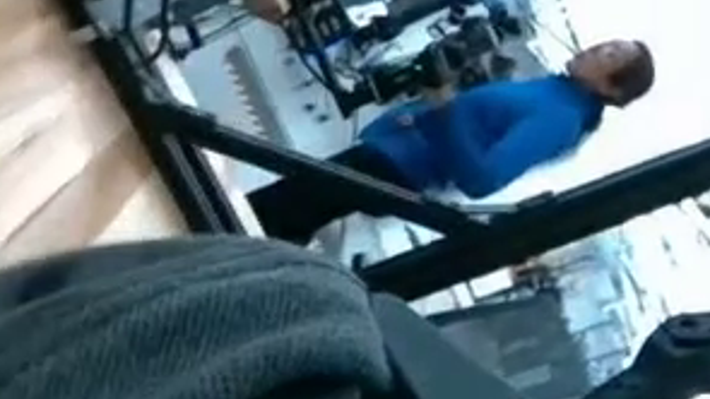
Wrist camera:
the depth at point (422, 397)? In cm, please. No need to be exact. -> 7 cm
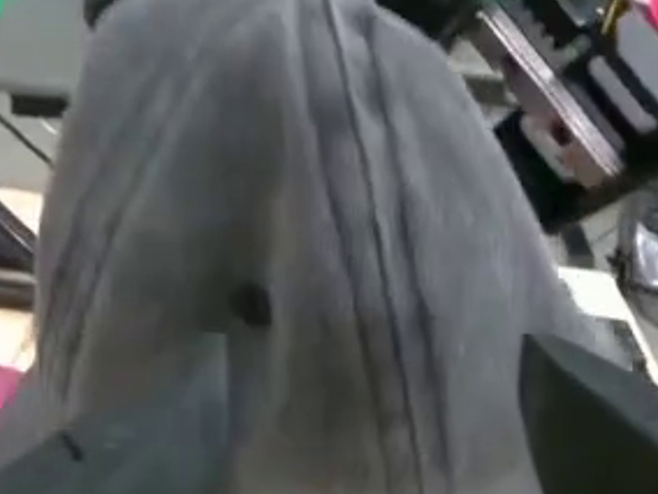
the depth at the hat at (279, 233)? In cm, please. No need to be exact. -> 11 cm
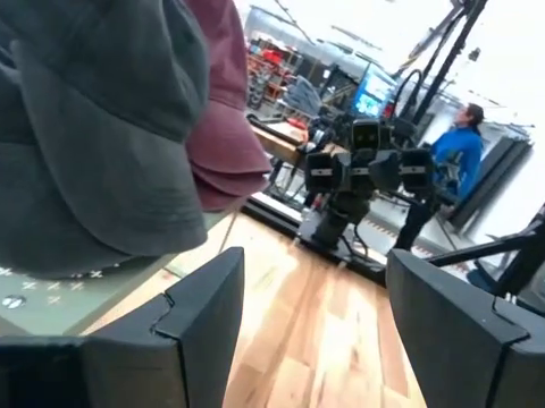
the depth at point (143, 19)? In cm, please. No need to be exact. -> 22 cm
